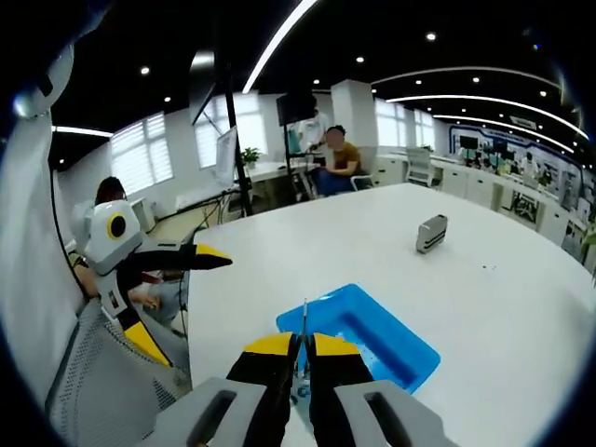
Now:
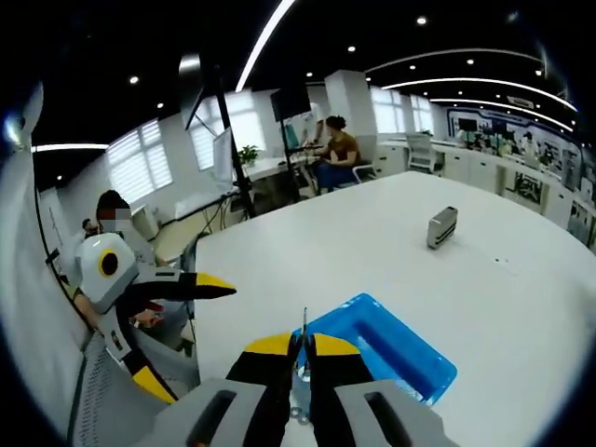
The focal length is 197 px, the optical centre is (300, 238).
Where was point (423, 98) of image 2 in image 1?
[426, 113]
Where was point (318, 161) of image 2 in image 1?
[317, 168]
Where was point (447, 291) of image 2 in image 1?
[433, 291]
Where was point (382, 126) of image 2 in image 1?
[383, 138]
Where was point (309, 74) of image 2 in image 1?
[316, 82]
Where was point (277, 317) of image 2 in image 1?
[268, 304]
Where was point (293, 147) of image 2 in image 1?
[294, 152]
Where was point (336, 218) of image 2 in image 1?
[331, 220]
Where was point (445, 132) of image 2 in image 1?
[446, 149]
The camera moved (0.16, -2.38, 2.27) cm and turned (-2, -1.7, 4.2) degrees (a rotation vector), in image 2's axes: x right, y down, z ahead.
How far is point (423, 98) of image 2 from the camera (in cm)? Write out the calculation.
Same point in image 1: (426, 113)
Lens distortion: too large to triangulate
Depth ≈ 443.8 cm
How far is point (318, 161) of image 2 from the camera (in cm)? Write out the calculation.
Same point in image 1: (317, 168)
Lens distortion: small
With the camera's turn undone = (317, 168) rotated by (2, 1.7, -4.2) degrees = (318, 159)
Disparity in y = 159 − 161 = -2 px, too small to triangulate
Depth ≈ 209.1 cm
